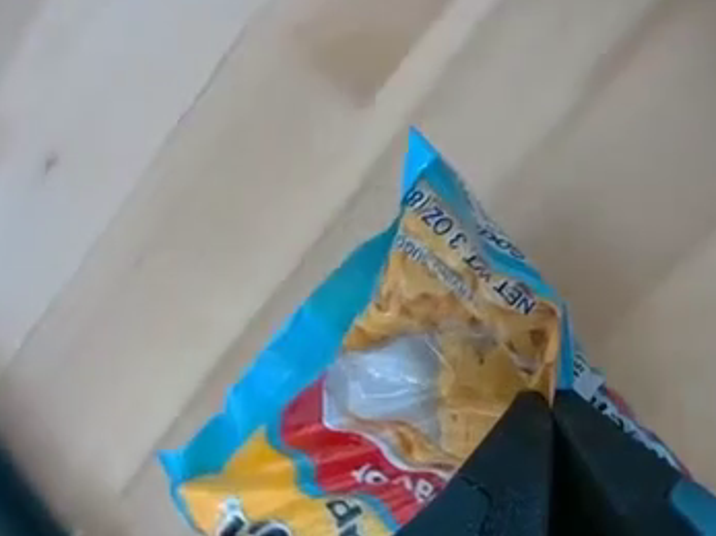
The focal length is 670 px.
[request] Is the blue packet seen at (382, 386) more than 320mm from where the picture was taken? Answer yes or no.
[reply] No
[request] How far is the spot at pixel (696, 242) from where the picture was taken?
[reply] ~150mm
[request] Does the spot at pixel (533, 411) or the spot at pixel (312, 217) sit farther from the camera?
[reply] The spot at pixel (312, 217)
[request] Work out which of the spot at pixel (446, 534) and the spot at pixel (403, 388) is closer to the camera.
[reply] The spot at pixel (446, 534)
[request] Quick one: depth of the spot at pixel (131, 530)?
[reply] ~236mm
